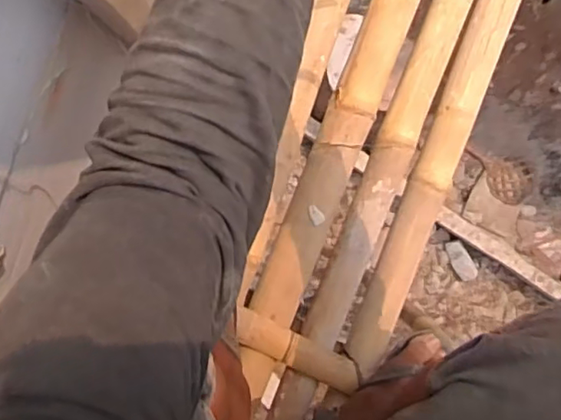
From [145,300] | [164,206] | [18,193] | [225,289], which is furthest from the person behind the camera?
[18,193]

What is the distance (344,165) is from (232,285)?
0.43 meters

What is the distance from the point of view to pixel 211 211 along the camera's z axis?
11.71 inches

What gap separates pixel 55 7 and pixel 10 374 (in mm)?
241

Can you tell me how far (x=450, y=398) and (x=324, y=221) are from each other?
344 millimetres

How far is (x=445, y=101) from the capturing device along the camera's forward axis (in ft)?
2.43

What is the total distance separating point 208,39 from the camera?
287mm

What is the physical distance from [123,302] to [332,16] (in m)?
0.56

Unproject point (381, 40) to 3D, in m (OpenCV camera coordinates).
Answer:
(0.122, -0.206, 0.709)

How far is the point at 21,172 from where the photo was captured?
416 mm

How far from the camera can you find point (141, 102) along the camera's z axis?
0.29m

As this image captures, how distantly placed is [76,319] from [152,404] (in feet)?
0.15

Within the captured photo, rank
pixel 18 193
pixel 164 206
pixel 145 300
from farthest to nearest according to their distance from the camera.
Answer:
pixel 18 193
pixel 164 206
pixel 145 300

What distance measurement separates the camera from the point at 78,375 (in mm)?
220

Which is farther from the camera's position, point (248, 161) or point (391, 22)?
point (391, 22)

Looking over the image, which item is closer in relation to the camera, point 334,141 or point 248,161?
point 248,161

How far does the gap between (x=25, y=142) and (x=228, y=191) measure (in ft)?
0.57

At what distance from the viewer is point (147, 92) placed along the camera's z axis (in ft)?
0.96

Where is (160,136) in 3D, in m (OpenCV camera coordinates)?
(-0.061, -0.037, 0.295)

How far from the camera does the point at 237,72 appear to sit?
295 millimetres

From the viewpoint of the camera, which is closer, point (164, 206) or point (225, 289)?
point (164, 206)

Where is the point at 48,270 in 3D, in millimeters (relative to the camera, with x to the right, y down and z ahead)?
(-101, 27, 256)

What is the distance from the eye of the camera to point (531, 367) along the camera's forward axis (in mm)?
382
